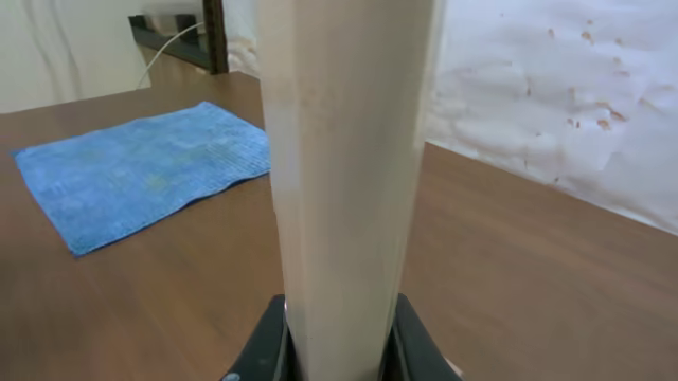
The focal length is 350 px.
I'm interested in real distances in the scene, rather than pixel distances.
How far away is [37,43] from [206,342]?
142.6 centimetres

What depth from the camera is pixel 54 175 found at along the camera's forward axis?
1.465 feet

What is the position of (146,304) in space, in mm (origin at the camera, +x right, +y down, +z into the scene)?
(-158, 93, 286)

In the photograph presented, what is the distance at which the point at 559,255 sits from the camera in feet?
1.137

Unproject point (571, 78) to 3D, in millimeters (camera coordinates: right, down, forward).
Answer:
(272, -133, 399)

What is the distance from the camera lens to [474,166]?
493 millimetres

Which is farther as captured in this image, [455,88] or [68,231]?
[455,88]

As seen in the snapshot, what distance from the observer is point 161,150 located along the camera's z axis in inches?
20.00

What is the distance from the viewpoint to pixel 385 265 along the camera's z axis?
0.211ft

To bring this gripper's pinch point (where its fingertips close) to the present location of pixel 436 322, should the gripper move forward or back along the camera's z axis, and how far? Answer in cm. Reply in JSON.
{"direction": "forward", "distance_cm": 17.9}

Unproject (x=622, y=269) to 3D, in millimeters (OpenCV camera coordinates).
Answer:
(275, 74, 331)

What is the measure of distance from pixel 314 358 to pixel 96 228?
15.02 inches

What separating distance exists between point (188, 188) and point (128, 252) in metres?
0.112

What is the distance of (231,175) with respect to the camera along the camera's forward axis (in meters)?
0.454

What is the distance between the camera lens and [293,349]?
7.9 cm

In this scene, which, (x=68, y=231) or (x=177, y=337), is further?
(x=68, y=231)

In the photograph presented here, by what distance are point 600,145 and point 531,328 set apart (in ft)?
0.840

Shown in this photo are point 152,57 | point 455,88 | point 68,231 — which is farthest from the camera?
point 152,57

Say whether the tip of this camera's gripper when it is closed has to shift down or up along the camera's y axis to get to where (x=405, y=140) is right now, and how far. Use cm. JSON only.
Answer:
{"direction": "up", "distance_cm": 3.9}

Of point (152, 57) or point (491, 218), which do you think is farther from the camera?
point (152, 57)

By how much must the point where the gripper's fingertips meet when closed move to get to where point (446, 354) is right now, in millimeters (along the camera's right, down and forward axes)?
(81, 89, 157)

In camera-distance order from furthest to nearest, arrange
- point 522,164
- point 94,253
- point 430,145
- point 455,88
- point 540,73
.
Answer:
1. point 430,145
2. point 455,88
3. point 522,164
4. point 540,73
5. point 94,253

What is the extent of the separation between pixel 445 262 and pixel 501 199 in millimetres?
147

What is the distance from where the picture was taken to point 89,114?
2.041 feet

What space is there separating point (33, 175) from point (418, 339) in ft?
1.826

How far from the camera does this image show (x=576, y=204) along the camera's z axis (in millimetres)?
421

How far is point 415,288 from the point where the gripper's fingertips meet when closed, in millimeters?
226
